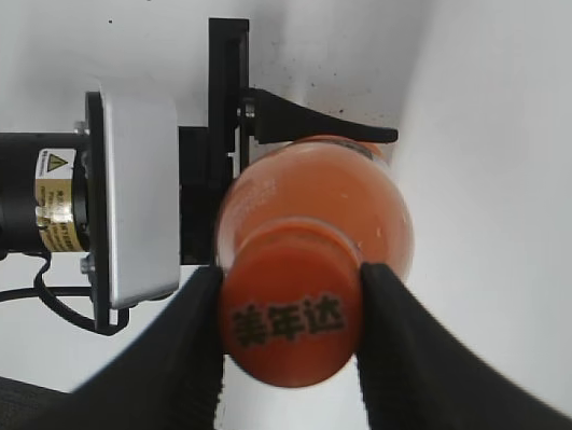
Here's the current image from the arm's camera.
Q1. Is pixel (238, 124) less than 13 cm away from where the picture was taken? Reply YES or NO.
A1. NO

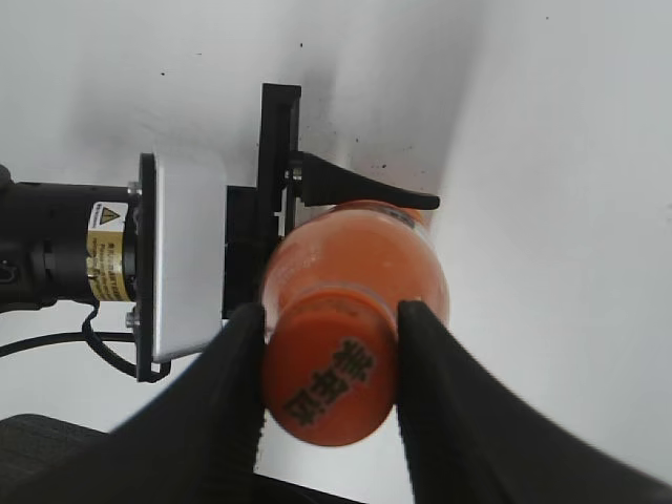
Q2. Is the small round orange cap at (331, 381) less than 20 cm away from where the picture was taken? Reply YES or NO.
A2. YES

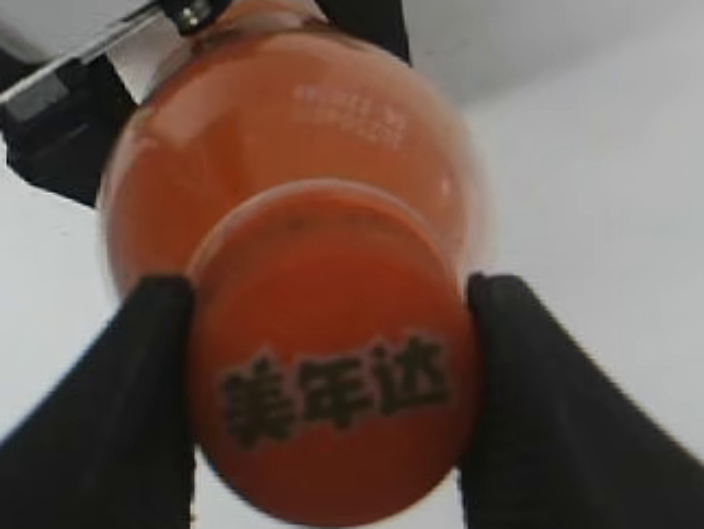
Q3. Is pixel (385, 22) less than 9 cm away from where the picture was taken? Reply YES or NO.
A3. NO

